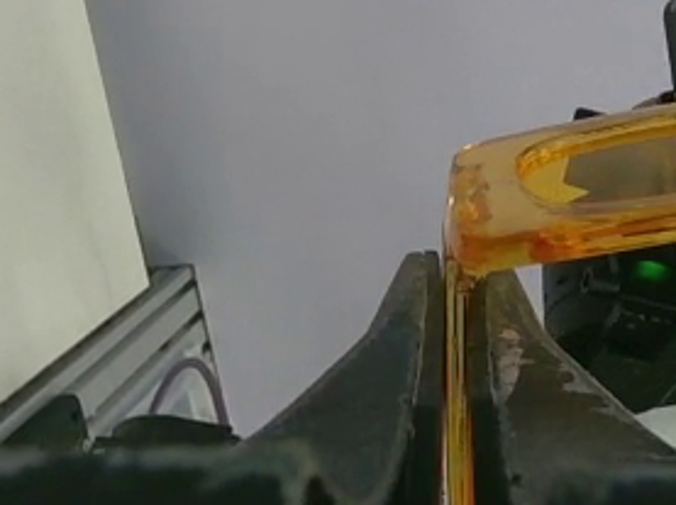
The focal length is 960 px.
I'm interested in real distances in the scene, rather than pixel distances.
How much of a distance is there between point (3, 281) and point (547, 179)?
55.2 cm

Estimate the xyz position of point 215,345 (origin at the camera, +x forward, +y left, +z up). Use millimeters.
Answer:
(884, 105, -80)

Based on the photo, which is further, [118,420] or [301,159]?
[301,159]

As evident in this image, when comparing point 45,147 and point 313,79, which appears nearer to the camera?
point 45,147

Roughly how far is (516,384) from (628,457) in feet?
0.063

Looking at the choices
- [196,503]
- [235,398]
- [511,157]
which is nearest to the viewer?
[196,503]

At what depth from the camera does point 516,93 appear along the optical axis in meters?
0.736

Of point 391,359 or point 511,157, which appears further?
point 511,157

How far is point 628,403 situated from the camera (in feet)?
1.122

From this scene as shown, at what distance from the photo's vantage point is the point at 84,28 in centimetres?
73.7

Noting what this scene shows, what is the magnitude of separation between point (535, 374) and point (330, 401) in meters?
0.020

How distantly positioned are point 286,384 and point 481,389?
2.624 ft

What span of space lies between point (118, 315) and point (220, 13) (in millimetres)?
250

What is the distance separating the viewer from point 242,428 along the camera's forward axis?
0.905 m

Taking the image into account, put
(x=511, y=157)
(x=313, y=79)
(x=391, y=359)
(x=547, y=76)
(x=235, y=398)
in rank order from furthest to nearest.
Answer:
1. (x=235, y=398)
2. (x=313, y=79)
3. (x=547, y=76)
4. (x=511, y=157)
5. (x=391, y=359)

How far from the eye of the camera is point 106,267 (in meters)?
0.747

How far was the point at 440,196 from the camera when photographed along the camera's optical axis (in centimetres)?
78.2

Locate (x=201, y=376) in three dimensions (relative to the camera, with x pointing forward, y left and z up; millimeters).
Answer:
(874, 116, -106)

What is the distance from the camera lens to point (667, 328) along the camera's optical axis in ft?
1.069

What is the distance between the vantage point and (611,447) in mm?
75

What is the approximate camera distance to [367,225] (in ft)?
2.651

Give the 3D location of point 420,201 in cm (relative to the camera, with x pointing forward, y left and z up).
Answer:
(78.8, -6.9, 4.3)
